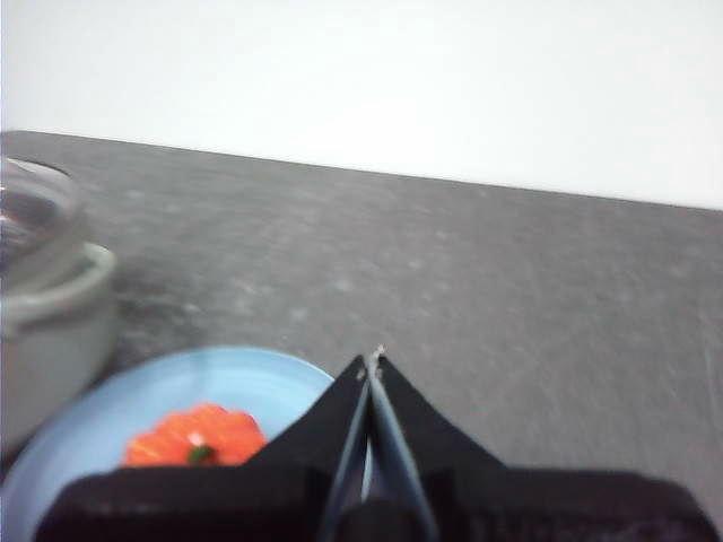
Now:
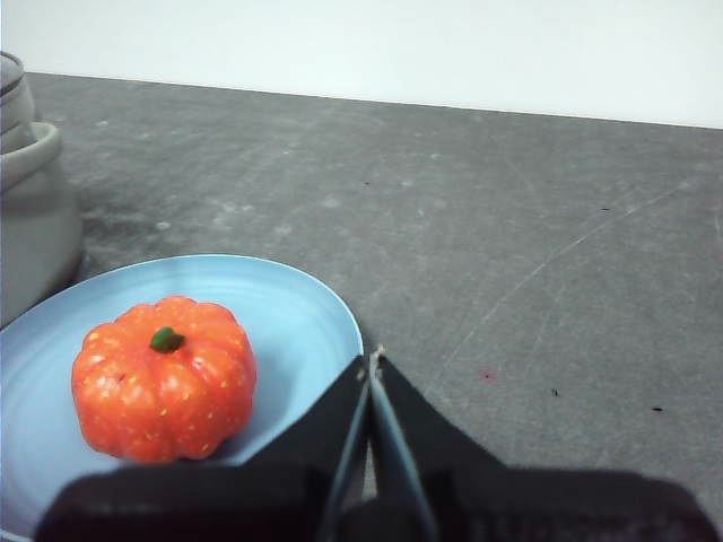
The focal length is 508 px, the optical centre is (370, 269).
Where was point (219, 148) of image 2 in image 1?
[242, 224]
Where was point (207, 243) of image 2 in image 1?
[230, 327]
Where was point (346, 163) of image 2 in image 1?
[358, 241]
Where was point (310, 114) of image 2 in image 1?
[326, 187]
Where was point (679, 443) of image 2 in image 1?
out of view
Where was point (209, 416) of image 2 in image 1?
hidden
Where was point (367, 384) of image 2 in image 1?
on the gripper
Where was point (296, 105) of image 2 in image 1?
[313, 177]
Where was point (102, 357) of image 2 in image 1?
hidden
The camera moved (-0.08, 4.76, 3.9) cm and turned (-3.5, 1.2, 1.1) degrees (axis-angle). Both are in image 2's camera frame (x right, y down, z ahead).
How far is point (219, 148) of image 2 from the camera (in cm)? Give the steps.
Same point in image 1: (242, 224)
Lens distortion: small
Without the rotation = (242, 224) rotated by (3.5, -1.2, -1.1) degrees = (229, 195)
Shift in y = 195 − 148 = 47 px
Pixels from centre = 195 − 269 = -74 px
Depth = (focal length × move down − pixels from centre × move ahead) ÷ shift = (508 × 4.76 − (-74) × 3.9) ÷ 47 = (2418.08 − (-288.6)) ÷ 47 = 2706.68 ÷ 47 = 57.6 cm
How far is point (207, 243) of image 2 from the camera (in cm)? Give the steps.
Same point in image 1: (230, 327)
Lens distortion: small
Without the rotation = (230, 327) rotated by (3.5, -1.2, -1.1) degrees = (220, 299)
Shift in y = 299 − 243 = 56 px
Pixels from centre = 299 − 269 = 30 px
Depth = (focal length × move down − pixels from centre × move ahead) ÷ shift = (508 × 4.76 − 30 × 3.9) ÷ 56 = (2418.08 − 117) ÷ 56 = 2301.08 ÷ 56 = 41.1 cm
